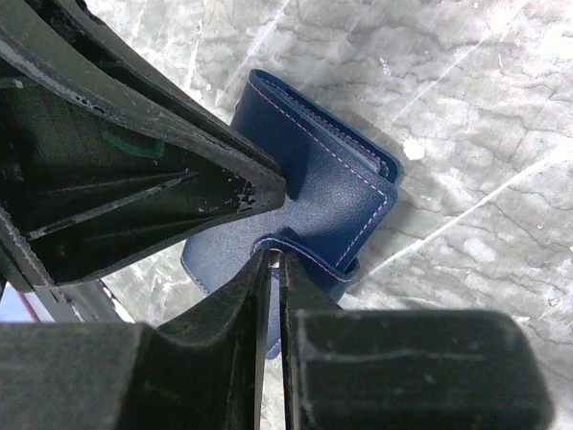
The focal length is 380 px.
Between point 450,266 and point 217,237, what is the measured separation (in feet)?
0.322

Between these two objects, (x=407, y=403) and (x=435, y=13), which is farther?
(x=435, y=13)

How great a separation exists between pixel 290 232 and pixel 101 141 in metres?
0.074

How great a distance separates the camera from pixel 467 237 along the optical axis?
12.5 cm

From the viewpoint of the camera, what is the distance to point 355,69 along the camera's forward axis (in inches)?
5.29

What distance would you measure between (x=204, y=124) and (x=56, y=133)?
0.132ft

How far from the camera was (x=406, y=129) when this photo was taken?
12.9 centimetres

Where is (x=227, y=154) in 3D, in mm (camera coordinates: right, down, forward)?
(-18, -19, 117)

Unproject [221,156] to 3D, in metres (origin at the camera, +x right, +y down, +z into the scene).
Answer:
(-0.020, -0.018, 0.116)

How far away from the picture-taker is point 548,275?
11.3cm

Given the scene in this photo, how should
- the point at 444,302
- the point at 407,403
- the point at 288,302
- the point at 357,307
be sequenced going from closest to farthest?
1. the point at 407,403
2. the point at 288,302
3. the point at 444,302
4. the point at 357,307

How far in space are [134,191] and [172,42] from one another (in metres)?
0.111

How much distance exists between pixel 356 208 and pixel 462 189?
1.37 inches

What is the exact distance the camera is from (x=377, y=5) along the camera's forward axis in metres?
0.124

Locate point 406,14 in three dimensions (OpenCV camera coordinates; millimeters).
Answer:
(38, -64, 119)

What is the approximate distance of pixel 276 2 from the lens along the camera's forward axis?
5.78 inches

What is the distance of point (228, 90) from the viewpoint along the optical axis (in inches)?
6.88

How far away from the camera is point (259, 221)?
0.155 m

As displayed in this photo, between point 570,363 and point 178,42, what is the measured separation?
8.16 inches

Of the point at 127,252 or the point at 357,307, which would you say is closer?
the point at 127,252

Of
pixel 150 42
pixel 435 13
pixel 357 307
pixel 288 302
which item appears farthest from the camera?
pixel 150 42

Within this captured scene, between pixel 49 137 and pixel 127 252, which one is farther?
pixel 127 252

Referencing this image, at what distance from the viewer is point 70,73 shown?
0.082m
